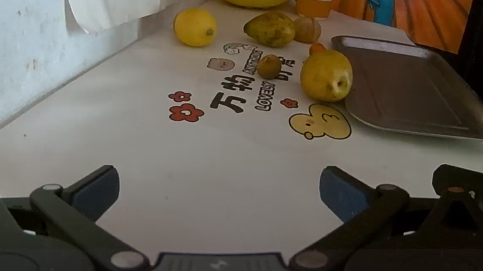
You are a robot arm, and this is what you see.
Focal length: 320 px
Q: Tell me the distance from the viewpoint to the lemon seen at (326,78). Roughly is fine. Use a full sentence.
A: In this image, the depth of the lemon seen at (326,78) is roughly 295 millimeters.
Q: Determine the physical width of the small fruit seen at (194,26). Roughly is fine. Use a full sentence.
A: A gripper closing on the small fruit seen at (194,26) needs an opening of about 59 millimeters.
